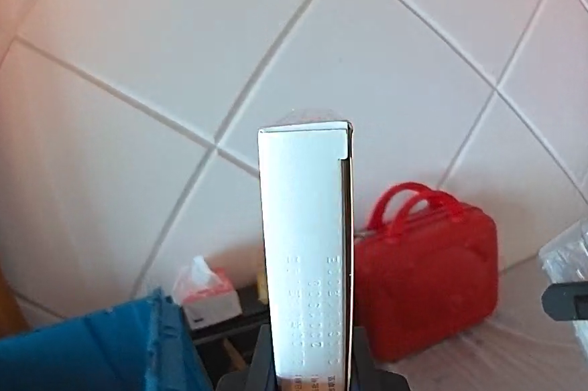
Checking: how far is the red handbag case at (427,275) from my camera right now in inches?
Around 26.3 inches.
